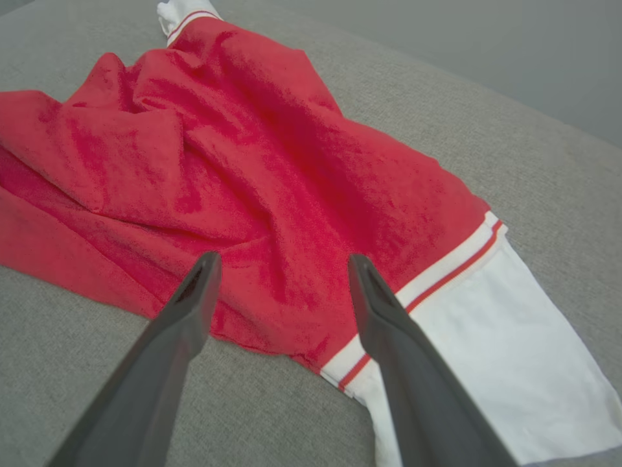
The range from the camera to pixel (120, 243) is 7.4 inches.
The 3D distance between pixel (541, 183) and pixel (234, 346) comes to 10.0 inches.
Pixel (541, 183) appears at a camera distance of 10.2 inches.
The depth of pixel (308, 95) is 8.2 inches.
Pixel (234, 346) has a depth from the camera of 6.9 inches.
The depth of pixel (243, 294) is 6.7 inches.
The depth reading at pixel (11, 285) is 7.2 inches.
